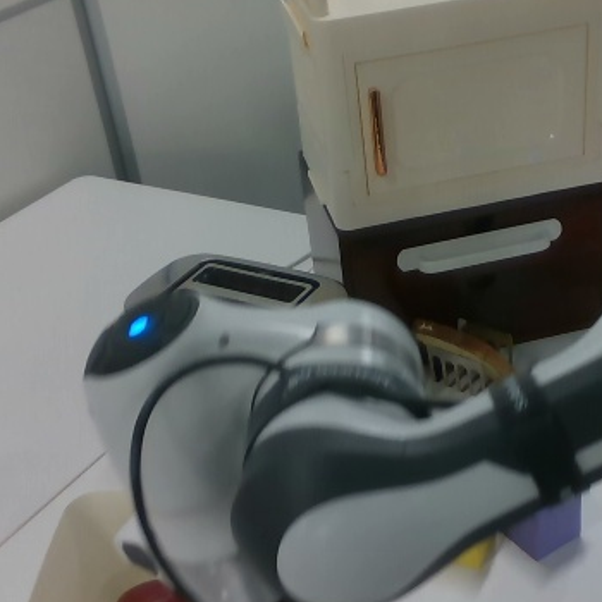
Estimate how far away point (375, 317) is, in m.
0.567
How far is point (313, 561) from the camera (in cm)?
46.2
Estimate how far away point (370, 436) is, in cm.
47.3
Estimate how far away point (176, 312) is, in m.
0.537
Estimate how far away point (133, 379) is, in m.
0.519
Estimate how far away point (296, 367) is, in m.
0.529
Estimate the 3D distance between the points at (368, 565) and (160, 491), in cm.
14.0
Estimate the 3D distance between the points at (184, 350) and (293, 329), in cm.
5.8
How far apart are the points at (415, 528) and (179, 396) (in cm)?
14.1
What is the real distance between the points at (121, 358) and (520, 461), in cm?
20.5
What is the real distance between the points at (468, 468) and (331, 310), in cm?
14.0
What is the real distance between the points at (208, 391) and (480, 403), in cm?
14.7
